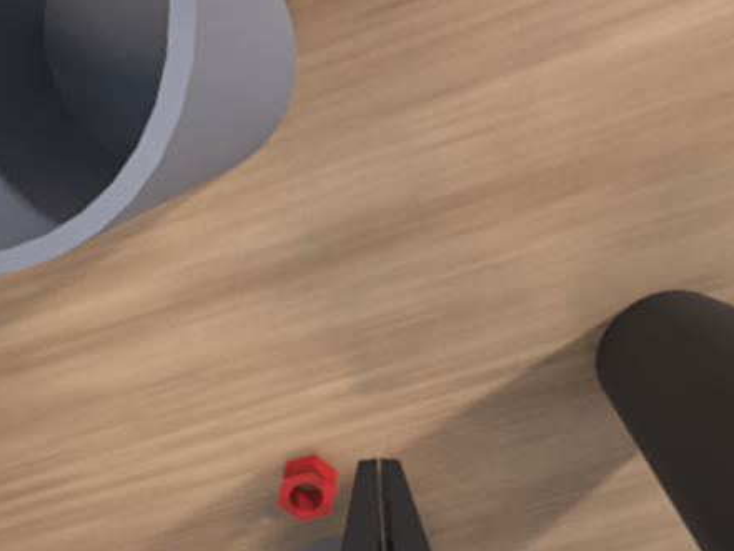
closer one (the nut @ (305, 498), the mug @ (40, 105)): the mug
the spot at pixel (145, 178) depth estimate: 2.5 inches
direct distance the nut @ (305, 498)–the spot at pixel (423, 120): 5.5 inches
